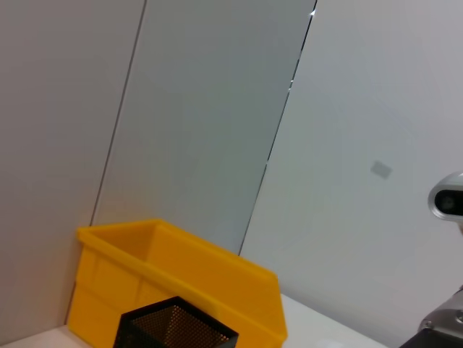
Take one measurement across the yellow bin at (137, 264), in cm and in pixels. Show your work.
Actual size ~ 22.4 cm
Opposite edges: (76, 284), (278, 284)
Apparent size = 278 - 76 = 202 px
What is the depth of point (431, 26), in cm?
70.3
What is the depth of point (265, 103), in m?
0.755
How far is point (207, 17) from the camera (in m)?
0.552
